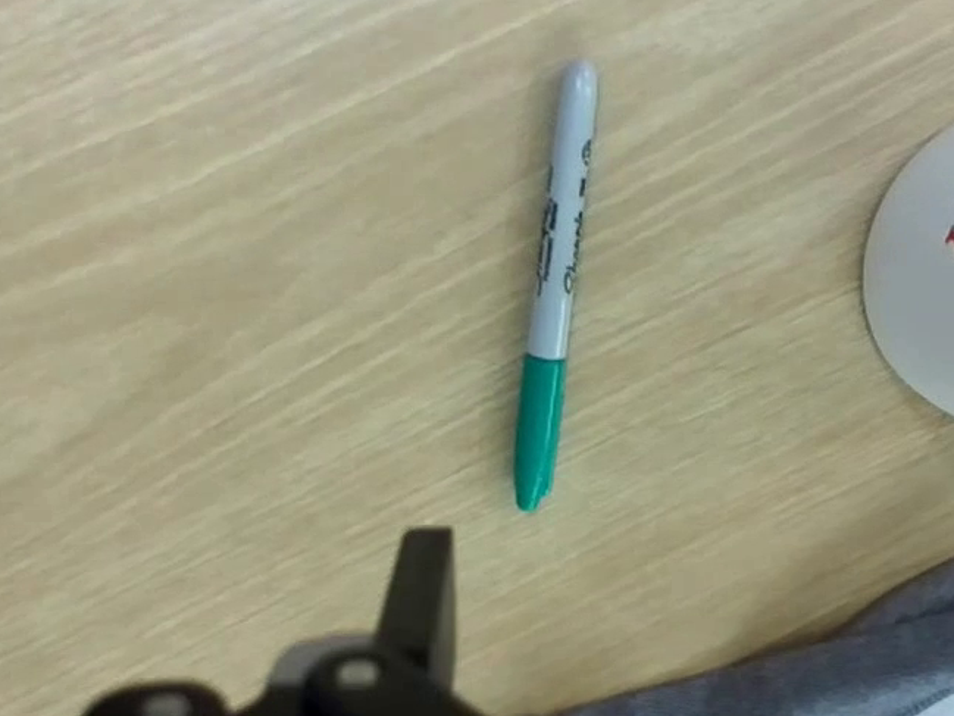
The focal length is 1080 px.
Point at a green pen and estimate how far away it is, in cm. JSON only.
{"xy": [553, 283], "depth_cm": 31.9}
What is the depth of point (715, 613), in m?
0.380
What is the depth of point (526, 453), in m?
0.334
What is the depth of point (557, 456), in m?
0.352
